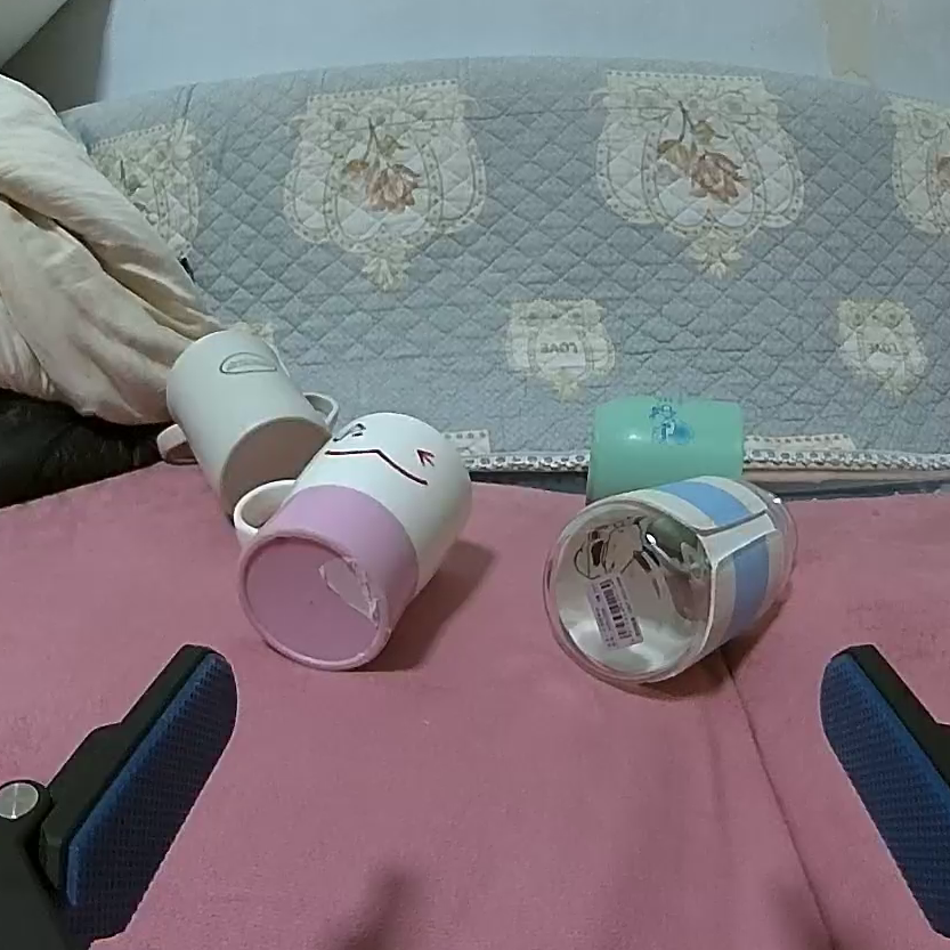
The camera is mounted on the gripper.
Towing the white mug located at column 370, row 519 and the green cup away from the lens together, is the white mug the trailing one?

yes

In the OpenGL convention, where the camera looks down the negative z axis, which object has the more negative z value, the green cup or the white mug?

the green cup

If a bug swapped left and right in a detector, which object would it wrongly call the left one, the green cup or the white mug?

the green cup

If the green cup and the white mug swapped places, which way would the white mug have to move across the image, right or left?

right

